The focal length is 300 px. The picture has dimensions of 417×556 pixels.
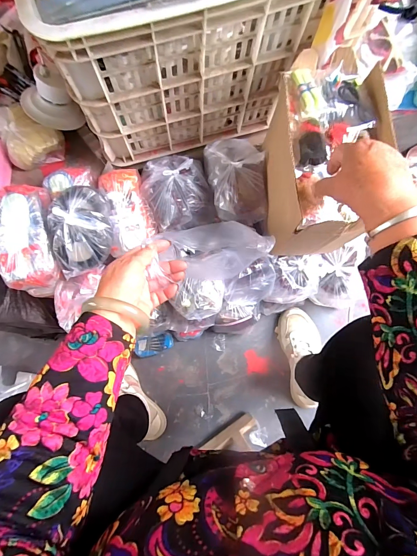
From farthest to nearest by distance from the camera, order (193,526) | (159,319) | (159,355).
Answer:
(159,355) → (159,319) → (193,526)

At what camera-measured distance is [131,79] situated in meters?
0.45

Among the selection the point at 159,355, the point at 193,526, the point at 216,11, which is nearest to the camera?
the point at 193,526

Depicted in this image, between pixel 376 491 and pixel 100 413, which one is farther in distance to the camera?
pixel 100 413

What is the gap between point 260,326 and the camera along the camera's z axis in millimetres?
773

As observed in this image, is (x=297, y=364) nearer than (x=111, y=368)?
No

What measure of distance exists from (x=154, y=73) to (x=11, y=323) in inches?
22.66

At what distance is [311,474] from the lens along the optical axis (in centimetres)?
23.0

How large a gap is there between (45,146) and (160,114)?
262 millimetres

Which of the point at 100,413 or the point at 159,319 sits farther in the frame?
the point at 159,319

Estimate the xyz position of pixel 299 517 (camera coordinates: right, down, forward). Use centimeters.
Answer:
(6.2, 16.5, 19.7)

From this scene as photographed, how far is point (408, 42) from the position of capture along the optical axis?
723mm

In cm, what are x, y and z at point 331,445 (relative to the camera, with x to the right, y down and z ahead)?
(15.0, 20.6, 35.6)

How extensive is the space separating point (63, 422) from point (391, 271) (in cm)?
33.1

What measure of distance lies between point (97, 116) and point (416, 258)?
0.50 metres

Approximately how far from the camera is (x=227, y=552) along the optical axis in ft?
0.61

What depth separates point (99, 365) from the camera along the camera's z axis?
0.28 m

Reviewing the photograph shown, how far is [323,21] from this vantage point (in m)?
0.44

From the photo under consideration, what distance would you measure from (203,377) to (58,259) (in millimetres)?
443

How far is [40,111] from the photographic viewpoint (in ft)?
1.99

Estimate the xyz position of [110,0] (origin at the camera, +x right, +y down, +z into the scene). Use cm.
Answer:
(-11.2, -31.3, 35.0)

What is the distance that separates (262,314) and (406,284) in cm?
52.5

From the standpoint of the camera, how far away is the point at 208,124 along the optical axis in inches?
23.85
